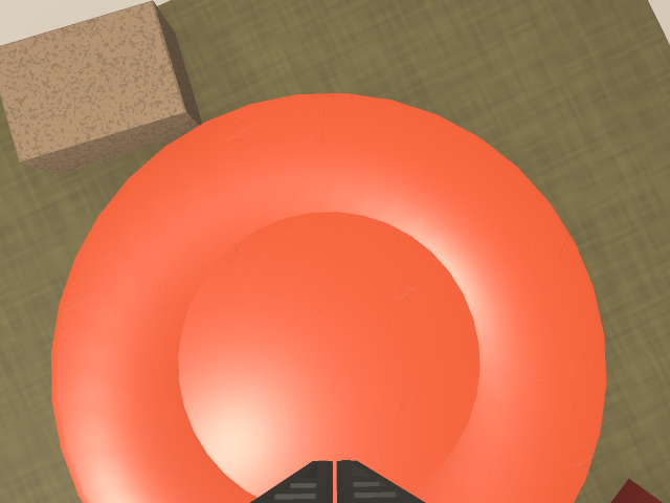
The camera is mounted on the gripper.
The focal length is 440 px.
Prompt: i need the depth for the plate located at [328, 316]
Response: 0.204m

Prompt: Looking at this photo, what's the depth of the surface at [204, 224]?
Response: 0.200m

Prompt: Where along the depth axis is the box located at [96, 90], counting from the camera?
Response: 0.183m

